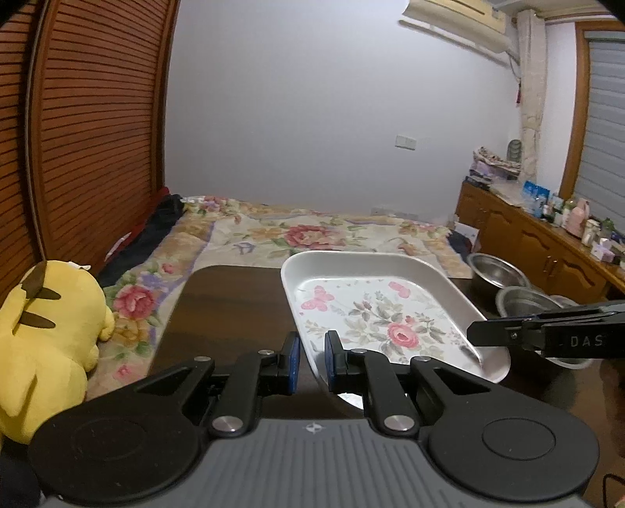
> whether the spot at (370,342) is farther from the viewer than the spot at (379,95)
Return JSON.
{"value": false}
> Next: the spot at (125,170) or the spot at (430,248), which is closer to the camera? Return JSON.
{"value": "spot at (125,170)"}
> distance camera the spot at (328,195)
(Unit: feet) Return JSON.
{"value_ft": 7}
> How much distance separates the camera from the spot at (449,90)? (Unit: feet) Return JSON.
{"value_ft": 6}
